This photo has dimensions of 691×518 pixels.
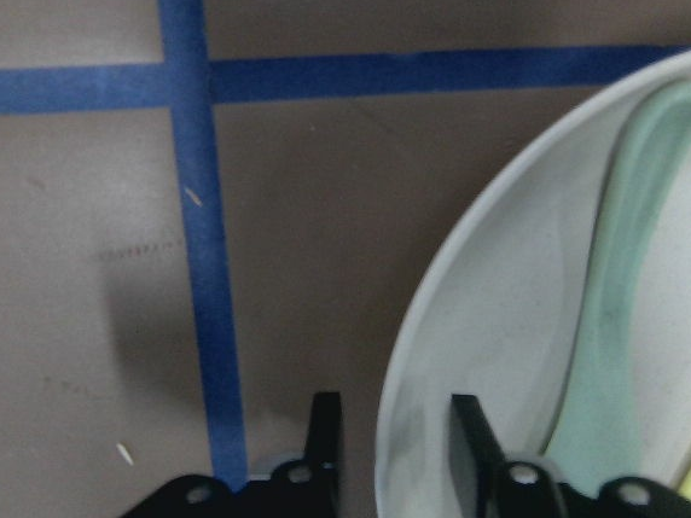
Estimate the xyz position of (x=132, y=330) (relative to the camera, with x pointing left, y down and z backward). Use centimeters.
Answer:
(6.0, 2.0, -15.9)

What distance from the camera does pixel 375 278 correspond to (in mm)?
167

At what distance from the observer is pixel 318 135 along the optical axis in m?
0.151

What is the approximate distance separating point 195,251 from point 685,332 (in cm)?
15.9

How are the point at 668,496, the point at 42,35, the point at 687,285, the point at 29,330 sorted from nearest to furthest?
the point at 668,496, the point at 42,35, the point at 29,330, the point at 687,285

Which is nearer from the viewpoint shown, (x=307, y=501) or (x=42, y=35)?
(x=307, y=501)

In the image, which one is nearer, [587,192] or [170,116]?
[170,116]

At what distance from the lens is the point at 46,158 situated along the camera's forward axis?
0.462 feet

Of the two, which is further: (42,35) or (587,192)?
(587,192)

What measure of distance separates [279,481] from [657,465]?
0.161 metres

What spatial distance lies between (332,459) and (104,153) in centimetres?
9.4

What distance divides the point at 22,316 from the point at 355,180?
3.83 inches

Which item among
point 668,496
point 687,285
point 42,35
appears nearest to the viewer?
point 668,496

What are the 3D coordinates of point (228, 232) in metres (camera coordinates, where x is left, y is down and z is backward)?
(0.032, -0.007, -0.154)

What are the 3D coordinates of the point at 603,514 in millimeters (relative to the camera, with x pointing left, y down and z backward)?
(-46, 45, -100)

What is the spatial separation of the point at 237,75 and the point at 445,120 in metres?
0.057

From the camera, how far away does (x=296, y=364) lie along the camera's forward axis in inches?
6.73

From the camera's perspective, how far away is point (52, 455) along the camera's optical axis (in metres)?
0.166

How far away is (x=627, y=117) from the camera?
0.159 meters

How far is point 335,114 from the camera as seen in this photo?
0.491 feet

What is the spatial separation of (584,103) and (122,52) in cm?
12.3

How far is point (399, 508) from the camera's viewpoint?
0.178 m

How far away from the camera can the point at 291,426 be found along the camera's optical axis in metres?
0.178
